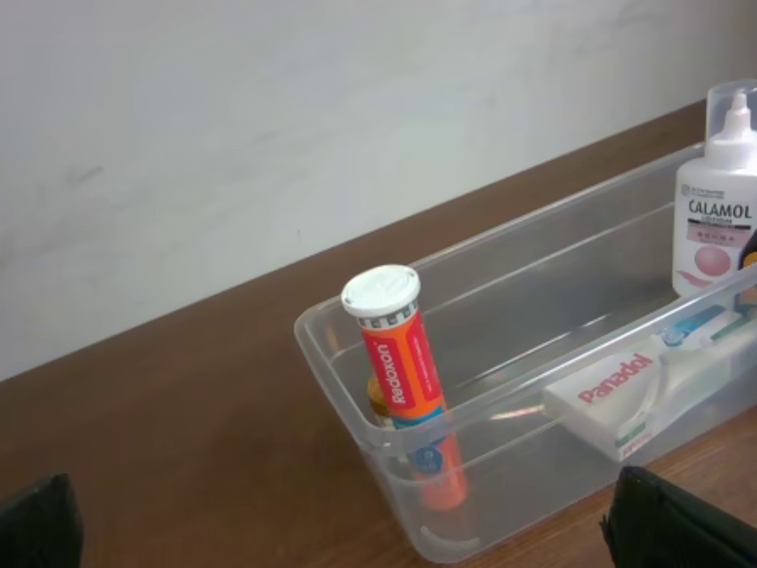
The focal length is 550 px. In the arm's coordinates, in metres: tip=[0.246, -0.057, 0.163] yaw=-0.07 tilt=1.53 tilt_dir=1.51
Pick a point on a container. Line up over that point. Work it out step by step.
Container: pixel (544, 294)
Going straight down, the gripper lands: below the picture
Gap right in the picture: about 0.100 m
Gap up in the picture: about 0.255 m
Picture right, in the arm's axes = (cos(yaw), sin(yaw)) = (cos(-0.07), sin(-0.07)) = (0.998, -0.070)
Picture up, in the arm's axes = (-sin(yaw), cos(yaw)) = (0.070, 0.998)
Move = gap right * picture right + gap up * picture up = 0.100 * (0.998, -0.070) + 0.255 * (0.070, 0.998) = (0.118, 0.247) m
Target = tip + move = (0.246, -0.057) + (0.118, 0.247) = (0.364, 0.190) m
Length of the move = sqrt(0.118^2 + 0.247^2) = 0.274 m
Lined up before the move (within 0.02 m)? 0.274 >= 0.02, so no
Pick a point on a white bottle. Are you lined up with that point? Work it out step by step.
White bottle: pixel (725, 180)
Going straight down, the gripper lands: below the picture
Gap right in the picture: about 0.213 m
Gap up in the picture: about 0.254 m
Picture right, in the arm's axes = (cos(yaw), sin(yaw)) = (cos(-0.07), sin(-0.07)) = (0.998, -0.070)
Picture up, in the arm's axes = (-sin(yaw), cos(yaw)) = (0.070, 0.998)
Move = gap right * picture right + gap up * picture up = 0.213 * (0.998, -0.070) + 0.254 * (0.070, 0.998) = (0.230, 0.239) m
Target = tip + move = (0.246, -0.057) + (0.230, 0.239) = (0.476, 0.182) m
Length of the move = sqrt(0.230^2 + 0.239^2) = 0.332 m
Lined up (within 0.02 m)? 0.332 >= 0.02, so no
